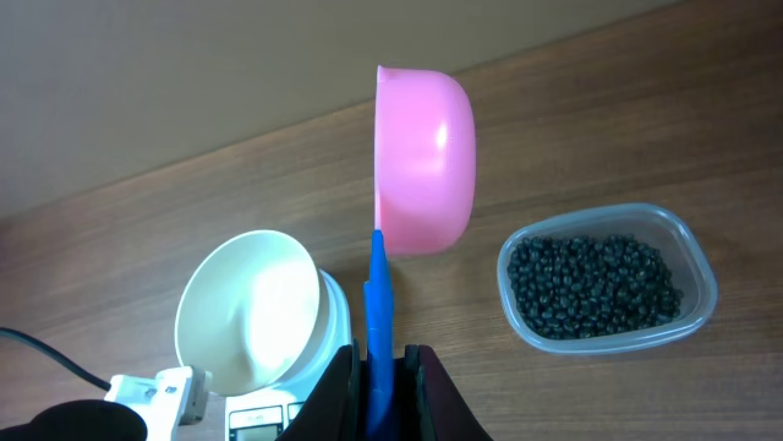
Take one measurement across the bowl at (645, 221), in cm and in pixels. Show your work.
Physical size ≈ 12.3 cm
Opposite edges: (595, 208), (618, 352)
Size in the image = √((618 - 595)² + (352 - 208)²) = 146 px
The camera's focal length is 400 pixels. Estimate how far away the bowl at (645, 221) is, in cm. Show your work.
Distance from the camera = focal length · physical size / size in the image = 400 · 12.3 / 146 = 33.7 cm
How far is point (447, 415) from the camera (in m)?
0.062
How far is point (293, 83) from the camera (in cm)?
57.1
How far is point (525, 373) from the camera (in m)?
0.385
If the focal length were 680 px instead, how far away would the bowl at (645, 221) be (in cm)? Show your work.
Distance from the camera = focal length · physical size / size in the image = 680 · 12.3 / 146 = 57.3 cm
